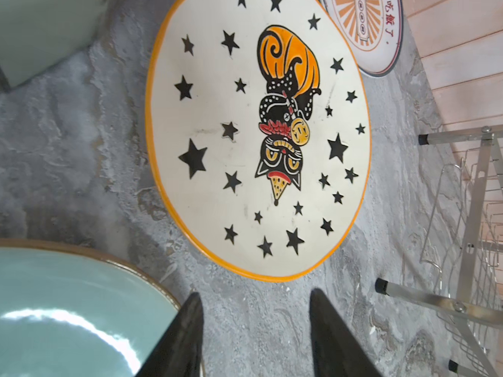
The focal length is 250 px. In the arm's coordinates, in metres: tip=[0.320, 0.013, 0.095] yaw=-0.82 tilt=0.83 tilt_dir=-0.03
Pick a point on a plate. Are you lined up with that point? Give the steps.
Plate: at (257, 112)
Where the gripper would land if it went straight down: (171, 256)
Error right in the picture ≈ 0.059 m
Error up in the picture ≈ 0.094 m
Picture right, in the arm's axes = (cos(yaw), sin(yaw)) = (cos(-0.82), sin(-0.82)) = (0.682, -0.731)
Picture up, in the arm's axes = (-sin(yaw), cos(yaw)) = (0.731, 0.682)
Move = error right × picture right + error up × picture up = 0.059 × (0.682, -0.731) + 0.094 × (0.731, 0.682) = (0.109, 0.021) m
Goal = tip + move = (0.320, 0.013) + (0.109, 0.021) = (0.429, 0.034) m
Length of the move = √(0.109² + 0.021²) = 0.111 m
Lined up (within 0.02 m)? 0.111 ≥ 0.02, so no
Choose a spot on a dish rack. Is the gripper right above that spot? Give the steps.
Dish rack: at (463, 298)
Where the gripper would land if it went straight down: (171, 256)
Error right in the picture ≈ 0.266 m
Error up in the picture ≈ -0.065 m
Picture right, in the arm's axes = (cos(yaw), sin(yaw)) = (cos(-0.82), sin(-0.82)) = (0.682, -0.731)
Picture up, in the arm's axes = (-sin(yaw), cos(yaw)) = (0.731, 0.682)
Move = error right × picture right + error up × picture up = 0.266 × (0.682, -0.731) + (-0.065) × (0.731, 0.682) = (0.134, -0.239) m
Goal = tip + move = (0.320, 0.013) + (0.134, -0.239) = (0.454, -0.226) m
Length of the move = √(0.134² + (-0.239)²) = 0.274 m
Lined up (within 0.02 m)? 0.274 ≥ 0.02, so no
